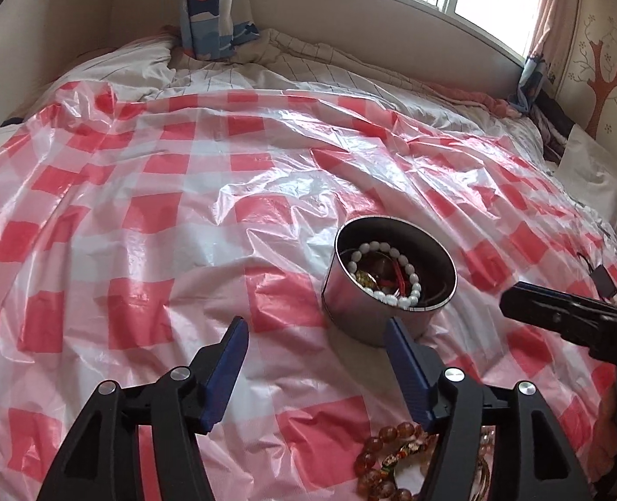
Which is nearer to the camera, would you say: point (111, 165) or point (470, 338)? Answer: point (470, 338)
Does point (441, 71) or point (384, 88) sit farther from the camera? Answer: point (441, 71)
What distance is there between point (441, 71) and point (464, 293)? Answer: 111.6 cm
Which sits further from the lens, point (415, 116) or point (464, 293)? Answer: point (415, 116)
